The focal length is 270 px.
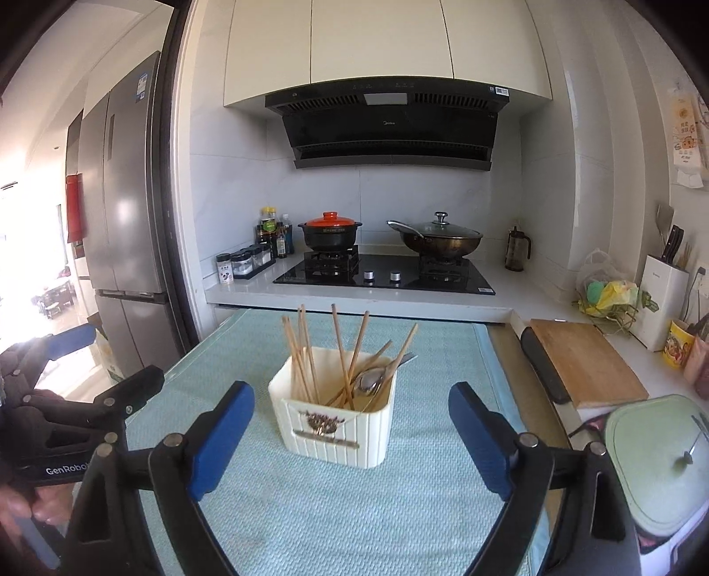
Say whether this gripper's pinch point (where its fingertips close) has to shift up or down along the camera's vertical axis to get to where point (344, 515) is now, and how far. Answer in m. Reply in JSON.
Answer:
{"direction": "down", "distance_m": 0.233}

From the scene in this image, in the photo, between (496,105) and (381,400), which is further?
(496,105)

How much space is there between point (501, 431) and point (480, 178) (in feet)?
4.194

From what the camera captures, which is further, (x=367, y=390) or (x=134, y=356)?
(x=134, y=356)

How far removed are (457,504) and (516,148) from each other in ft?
4.472

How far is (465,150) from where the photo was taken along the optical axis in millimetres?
934

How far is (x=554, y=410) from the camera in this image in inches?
15.59

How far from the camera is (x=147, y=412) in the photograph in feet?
1.363

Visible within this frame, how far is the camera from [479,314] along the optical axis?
28.22 inches

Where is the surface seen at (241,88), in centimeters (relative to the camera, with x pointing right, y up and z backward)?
(-42.8, 85.8, -74.8)

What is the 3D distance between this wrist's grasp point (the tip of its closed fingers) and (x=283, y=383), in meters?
0.279

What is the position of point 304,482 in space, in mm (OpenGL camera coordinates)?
(-65, -249, -323)

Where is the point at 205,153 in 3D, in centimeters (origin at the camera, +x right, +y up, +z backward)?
(-52.6, 55.7, -77.7)

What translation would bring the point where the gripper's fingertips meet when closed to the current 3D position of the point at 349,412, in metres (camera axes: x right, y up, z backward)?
(-0.002, -0.087, -0.172)

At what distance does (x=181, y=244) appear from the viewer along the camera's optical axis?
0.767 meters

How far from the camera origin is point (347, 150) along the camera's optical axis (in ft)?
3.436

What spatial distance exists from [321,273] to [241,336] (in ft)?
1.329

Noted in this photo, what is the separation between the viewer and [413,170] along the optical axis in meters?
1.110

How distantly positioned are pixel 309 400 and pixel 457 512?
0.276 metres

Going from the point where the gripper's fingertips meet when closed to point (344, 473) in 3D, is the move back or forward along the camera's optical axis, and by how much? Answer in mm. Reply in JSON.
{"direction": "forward", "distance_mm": 214}

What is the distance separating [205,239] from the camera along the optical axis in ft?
2.864

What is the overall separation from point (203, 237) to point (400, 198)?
33.96 inches

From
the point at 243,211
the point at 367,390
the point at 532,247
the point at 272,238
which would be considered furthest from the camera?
the point at 272,238

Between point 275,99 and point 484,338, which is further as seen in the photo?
point 275,99

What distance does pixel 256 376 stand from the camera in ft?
1.814

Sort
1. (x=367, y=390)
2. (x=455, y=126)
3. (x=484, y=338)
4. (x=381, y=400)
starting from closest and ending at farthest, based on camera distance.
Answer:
(x=381, y=400) → (x=367, y=390) → (x=484, y=338) → (x=455, y=126)

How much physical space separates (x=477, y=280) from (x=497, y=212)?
461 millimetres
